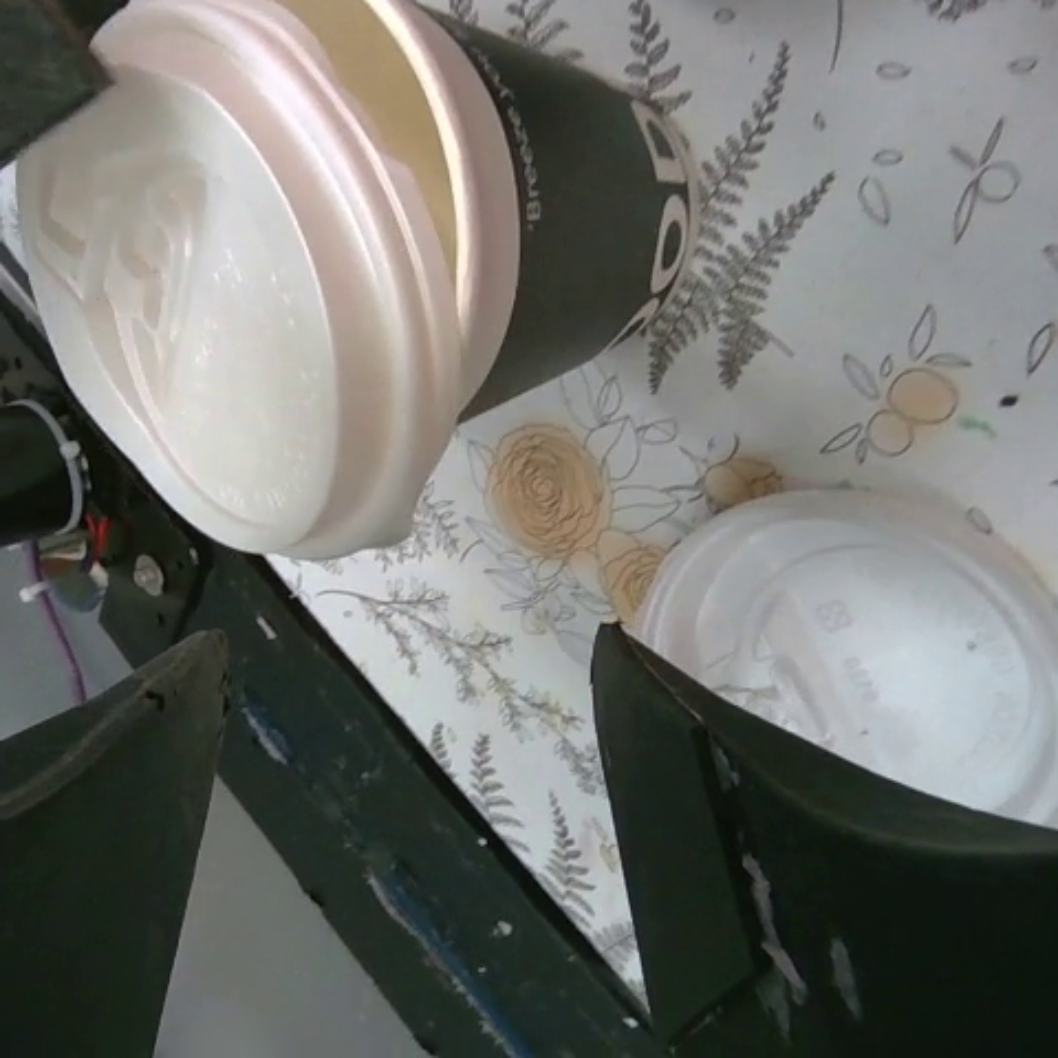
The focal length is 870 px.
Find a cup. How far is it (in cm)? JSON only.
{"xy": [375, 245], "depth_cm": 11.0}
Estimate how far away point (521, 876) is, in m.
0.307
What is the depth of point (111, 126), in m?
0.124
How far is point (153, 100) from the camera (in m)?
0.115
